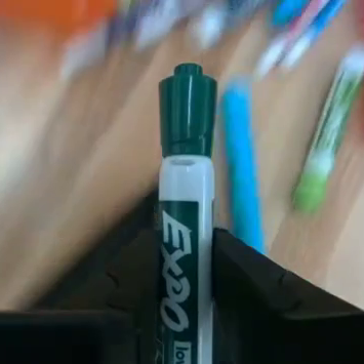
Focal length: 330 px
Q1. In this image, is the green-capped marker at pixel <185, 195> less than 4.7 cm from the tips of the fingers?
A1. yes

